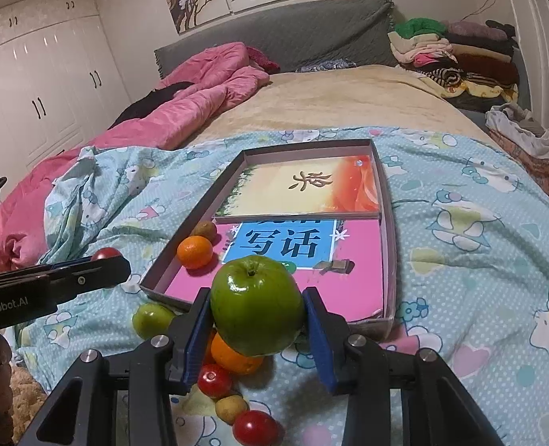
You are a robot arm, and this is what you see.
Operator: Quick one: depth of the green apple at pixel (x=152, y=320) (meters)?
Robot: That's 0.183 m.
Operator: what is distance of the surface at (x=239, y=39) to the camera
I need it in meters.
Robot: Approximately 1.616 m.
Operator: Which one is more in the foreground, the pink quilt at pixel (x=198, y=98) or the surface at (x=90, y=270)?
Robot: Closer: the surface at (x=90, y=270)
